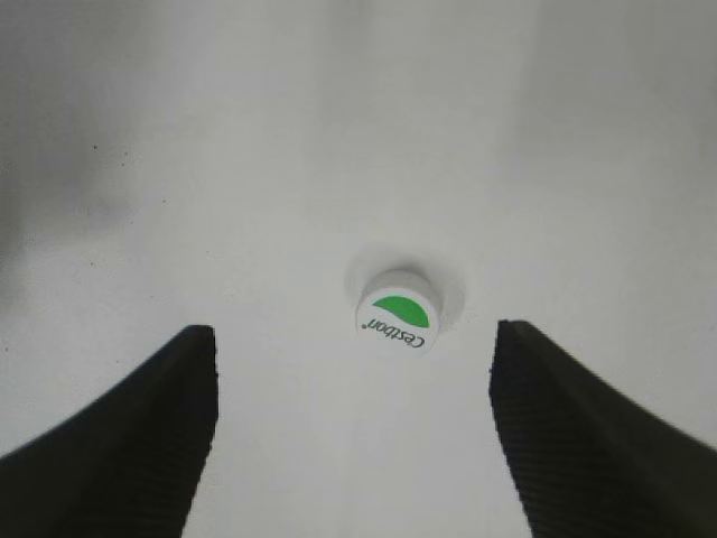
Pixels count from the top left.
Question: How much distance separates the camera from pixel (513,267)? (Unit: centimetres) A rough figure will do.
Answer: That's 18 centimetres.

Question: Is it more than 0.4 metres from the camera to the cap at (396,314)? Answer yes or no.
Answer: No

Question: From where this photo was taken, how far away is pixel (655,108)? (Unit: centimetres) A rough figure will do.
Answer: 16 centimetres, roughly.

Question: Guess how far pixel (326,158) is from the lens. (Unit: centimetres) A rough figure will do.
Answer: Maybe 18 centimetres.

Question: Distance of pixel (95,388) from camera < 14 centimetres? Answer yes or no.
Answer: No

